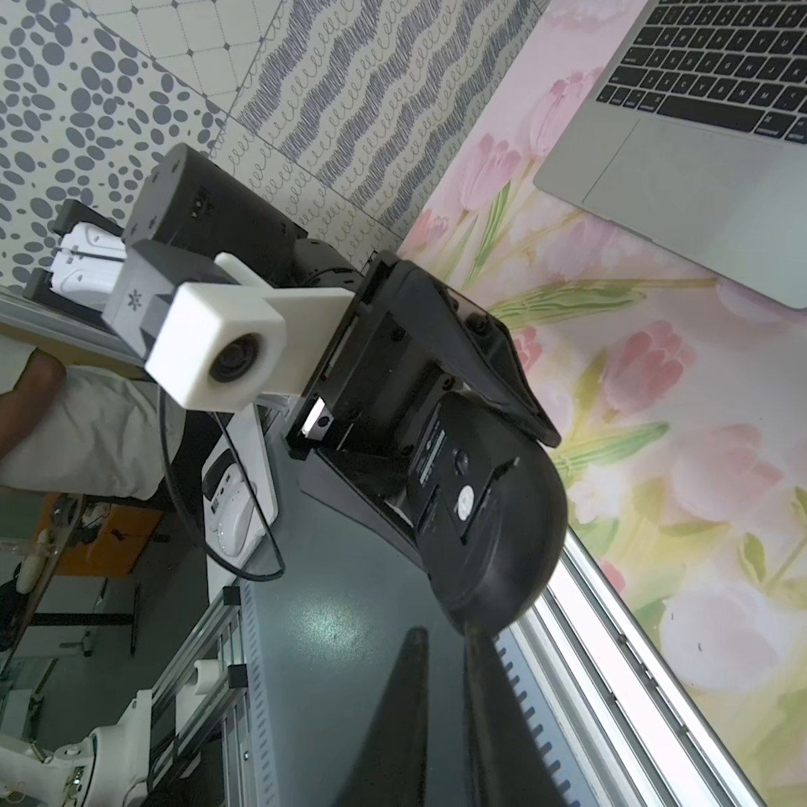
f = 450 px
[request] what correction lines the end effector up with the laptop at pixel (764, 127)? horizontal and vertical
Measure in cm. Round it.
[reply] 23 to the right / 10 up
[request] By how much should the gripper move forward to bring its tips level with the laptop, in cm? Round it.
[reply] 32
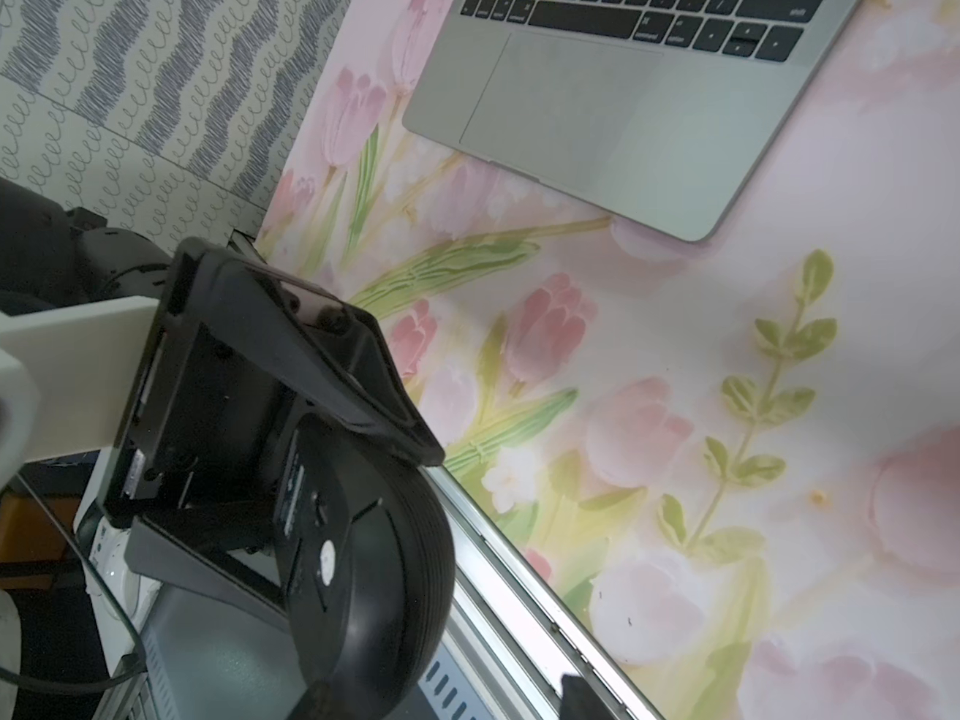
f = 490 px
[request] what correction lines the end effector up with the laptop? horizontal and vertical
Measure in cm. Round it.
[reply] 12 to the right / 12 up
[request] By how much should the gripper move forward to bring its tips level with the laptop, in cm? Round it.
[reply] 31
